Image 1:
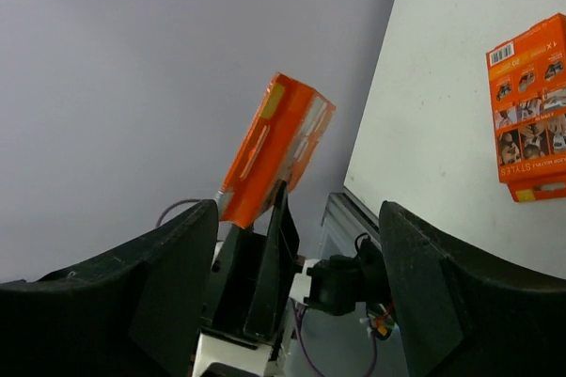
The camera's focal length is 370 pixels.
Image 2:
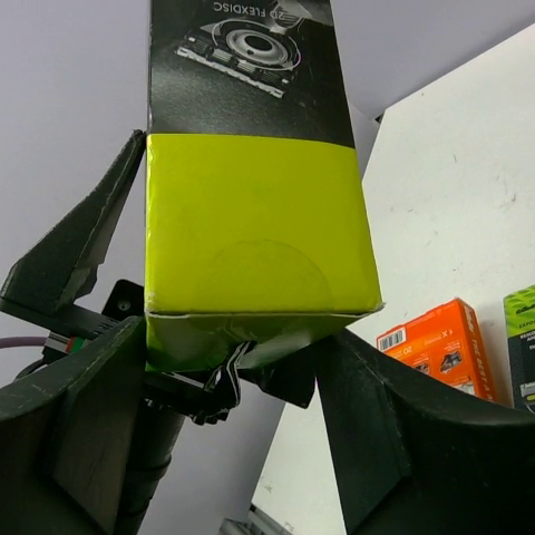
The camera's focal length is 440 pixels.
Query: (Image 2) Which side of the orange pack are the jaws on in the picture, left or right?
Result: Left.
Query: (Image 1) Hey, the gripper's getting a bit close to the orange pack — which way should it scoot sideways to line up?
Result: Right.
